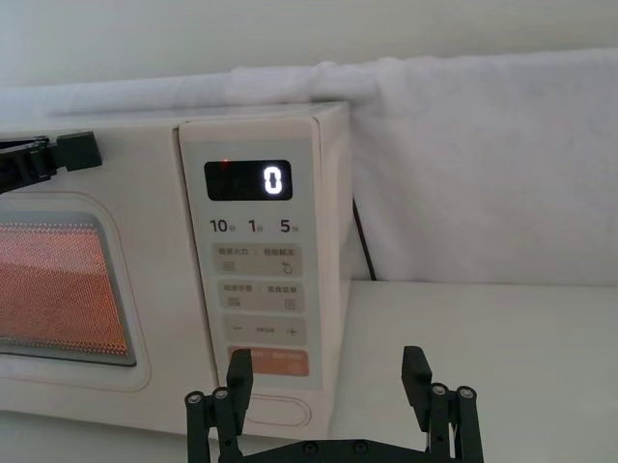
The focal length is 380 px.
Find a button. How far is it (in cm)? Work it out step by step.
Location: (243, 328)
Edge pixels: (225, 328), (306, 331)
Apparent span = √((306 - 225)² + (331 - 328)²) = 81 px
Actual span ≈ 5.7 cm
Distance = focal length × actual span / apparent span = 380 × 5.7 / 81 = 26.7 cm
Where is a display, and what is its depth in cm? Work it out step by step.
Location: (233, 180)
Edge pixels: (206, 180), (291, 180)
Apparent span = 291 - 206 = 85 px
Actual span ≈ 5.1 cm
Distance = focal length × actual span / apparent span = 380 × 5.1 / 85 = 22.8 cm
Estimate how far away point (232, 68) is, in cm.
55.1
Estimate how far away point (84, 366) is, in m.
0.304
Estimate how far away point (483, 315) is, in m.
0.457
